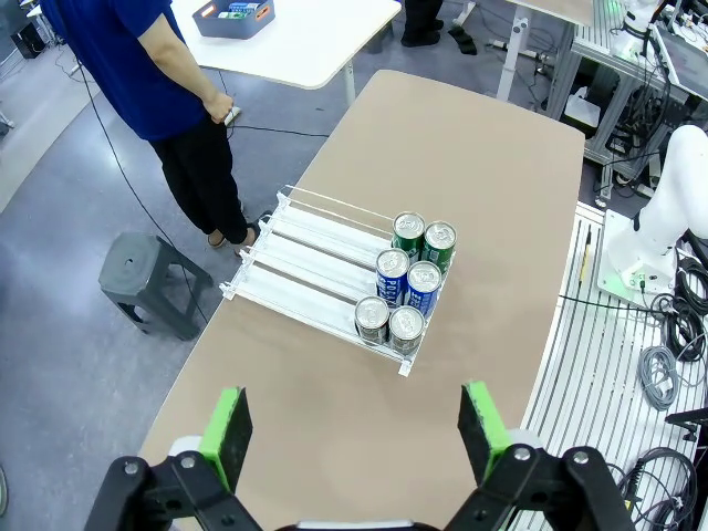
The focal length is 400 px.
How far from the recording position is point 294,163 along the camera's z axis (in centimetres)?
210.5

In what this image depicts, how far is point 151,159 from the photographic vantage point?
2.148m

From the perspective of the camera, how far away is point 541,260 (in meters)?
0.739

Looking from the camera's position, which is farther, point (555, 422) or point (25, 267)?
point (25, 267)

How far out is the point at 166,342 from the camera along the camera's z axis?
1644 mm

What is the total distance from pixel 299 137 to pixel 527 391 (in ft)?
6.300

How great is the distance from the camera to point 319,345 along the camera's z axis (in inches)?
27.40

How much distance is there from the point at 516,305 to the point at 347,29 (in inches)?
39.95

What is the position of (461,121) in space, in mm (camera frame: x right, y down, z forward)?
(260, -360, 912)

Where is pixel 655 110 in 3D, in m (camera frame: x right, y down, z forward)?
(1.895, -0.998, 1.870)

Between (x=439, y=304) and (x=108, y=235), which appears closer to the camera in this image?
(x=439, y=304)

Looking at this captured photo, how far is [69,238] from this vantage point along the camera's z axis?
76.93 inches

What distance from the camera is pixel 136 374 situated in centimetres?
158.0

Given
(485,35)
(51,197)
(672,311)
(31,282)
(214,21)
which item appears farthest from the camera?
(485,35)

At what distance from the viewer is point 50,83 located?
111.40 inches

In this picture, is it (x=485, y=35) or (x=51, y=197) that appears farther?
(x=485, y=35)

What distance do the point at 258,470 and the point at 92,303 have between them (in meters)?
1.669

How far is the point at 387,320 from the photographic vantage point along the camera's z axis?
584 millimetres

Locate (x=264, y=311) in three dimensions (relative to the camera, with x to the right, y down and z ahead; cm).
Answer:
(-17.0, 8.1, 73.0)

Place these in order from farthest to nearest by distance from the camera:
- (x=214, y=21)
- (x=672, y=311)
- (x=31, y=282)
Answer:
(x=31, y=282)
(x=214, y=21)
(x=672, y=311)

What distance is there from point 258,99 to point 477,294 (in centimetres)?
214.7

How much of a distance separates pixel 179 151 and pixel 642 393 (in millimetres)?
1482

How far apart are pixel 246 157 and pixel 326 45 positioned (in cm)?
115.6
